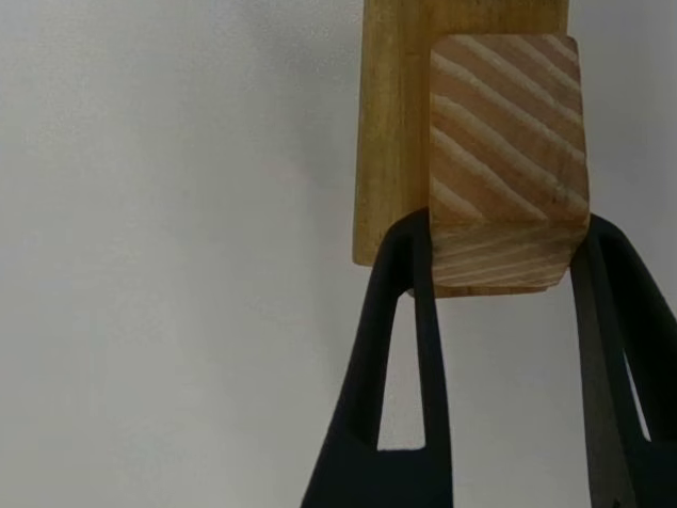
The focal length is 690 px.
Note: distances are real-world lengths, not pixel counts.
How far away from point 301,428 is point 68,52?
11.8cm

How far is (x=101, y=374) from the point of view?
0.209 m

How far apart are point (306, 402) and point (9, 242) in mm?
89

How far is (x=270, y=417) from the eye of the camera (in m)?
0.210

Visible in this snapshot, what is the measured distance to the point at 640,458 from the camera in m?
0.071

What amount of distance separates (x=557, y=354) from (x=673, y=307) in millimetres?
36

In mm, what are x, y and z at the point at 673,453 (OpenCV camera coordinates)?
(37, 22, 71)

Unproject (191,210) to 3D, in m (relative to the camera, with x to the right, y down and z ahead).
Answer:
(-0.037, -0.011, 0.186)

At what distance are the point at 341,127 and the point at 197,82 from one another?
3.5cm

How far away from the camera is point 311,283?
0.191 meters

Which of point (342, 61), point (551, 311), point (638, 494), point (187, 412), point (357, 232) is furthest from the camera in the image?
point (187, 412)

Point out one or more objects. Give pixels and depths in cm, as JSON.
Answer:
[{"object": "wedge", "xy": [508, 152], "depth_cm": 10.3}, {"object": "slab", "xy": [389, 115], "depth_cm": 12.5}]

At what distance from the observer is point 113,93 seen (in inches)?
6.93

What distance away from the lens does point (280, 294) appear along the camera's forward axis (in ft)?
0.633

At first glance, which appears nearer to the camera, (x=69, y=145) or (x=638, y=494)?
(x=638, y=494)

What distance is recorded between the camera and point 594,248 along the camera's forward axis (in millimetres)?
102

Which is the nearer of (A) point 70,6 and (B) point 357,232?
(B) point 357,232

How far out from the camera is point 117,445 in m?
0.218
